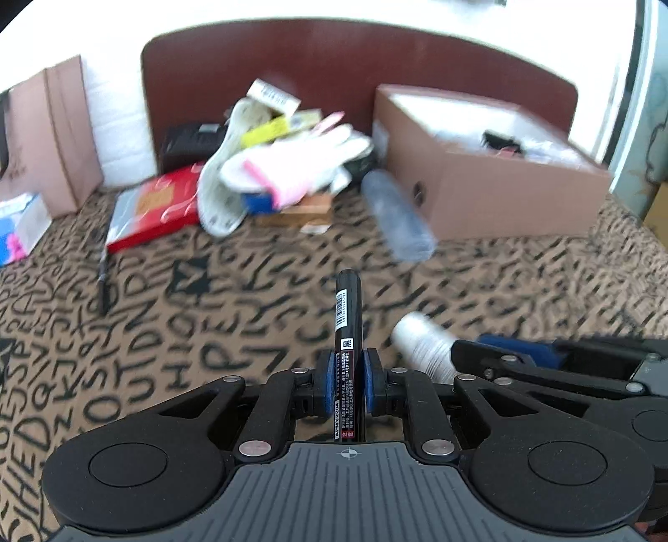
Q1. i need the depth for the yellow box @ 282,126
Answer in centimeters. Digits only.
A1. 31.3

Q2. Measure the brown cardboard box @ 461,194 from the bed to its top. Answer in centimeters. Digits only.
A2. 11.4

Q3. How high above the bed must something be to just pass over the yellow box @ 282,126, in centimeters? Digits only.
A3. 10.5

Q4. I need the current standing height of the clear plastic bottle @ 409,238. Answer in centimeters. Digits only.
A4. 2.7

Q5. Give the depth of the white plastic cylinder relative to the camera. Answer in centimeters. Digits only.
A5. 19.8

